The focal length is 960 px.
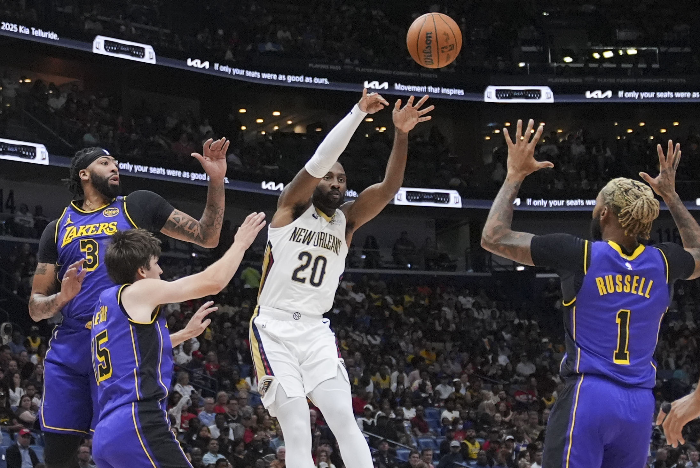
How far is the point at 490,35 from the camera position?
29.3 metres

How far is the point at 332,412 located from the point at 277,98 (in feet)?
78.7

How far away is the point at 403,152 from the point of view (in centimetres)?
644

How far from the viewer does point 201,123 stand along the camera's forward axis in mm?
25664

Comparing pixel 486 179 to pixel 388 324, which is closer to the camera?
pixel 388 324

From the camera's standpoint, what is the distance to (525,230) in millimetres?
29395

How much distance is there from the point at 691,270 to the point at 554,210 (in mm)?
22563

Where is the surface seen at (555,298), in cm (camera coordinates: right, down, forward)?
(558, 176, 2609)

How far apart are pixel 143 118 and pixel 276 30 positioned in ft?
17.2

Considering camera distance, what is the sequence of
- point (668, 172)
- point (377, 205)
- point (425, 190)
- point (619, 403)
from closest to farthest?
point (619, 403)
point (668, 172)
point (377, 205)
point (425, 190)

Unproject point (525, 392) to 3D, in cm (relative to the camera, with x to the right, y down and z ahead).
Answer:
(376, 340, 2067)

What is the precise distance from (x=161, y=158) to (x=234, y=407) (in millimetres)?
9093

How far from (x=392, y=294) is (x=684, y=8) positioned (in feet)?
48.9

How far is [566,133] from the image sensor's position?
31.3 meters

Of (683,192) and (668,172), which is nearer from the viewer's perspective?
(668,172)

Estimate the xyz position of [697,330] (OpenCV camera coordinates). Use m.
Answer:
(8.87, 2.46, 24.55)

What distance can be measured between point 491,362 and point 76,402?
1719 centimetres

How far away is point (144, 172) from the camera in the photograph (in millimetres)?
22229

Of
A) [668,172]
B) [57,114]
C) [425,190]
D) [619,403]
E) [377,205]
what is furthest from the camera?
[425,190]

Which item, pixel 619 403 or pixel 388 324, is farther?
pixel 388 324

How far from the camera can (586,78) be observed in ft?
92.4

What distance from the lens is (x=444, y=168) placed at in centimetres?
2701

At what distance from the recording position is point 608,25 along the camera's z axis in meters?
30.4
